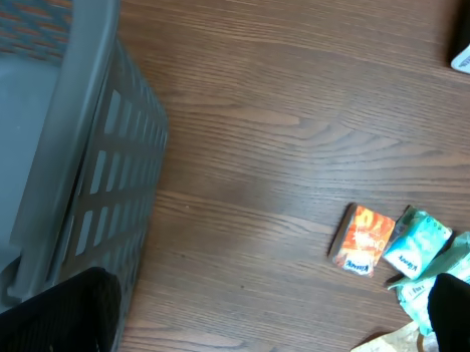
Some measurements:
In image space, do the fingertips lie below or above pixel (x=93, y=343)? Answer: above
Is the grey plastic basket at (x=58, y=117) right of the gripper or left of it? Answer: left
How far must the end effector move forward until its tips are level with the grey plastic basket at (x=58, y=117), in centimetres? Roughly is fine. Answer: 4 centimetres
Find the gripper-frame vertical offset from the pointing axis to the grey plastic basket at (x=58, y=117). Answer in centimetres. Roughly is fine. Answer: 4 centimetres up
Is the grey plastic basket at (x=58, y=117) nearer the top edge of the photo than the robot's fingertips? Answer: yes
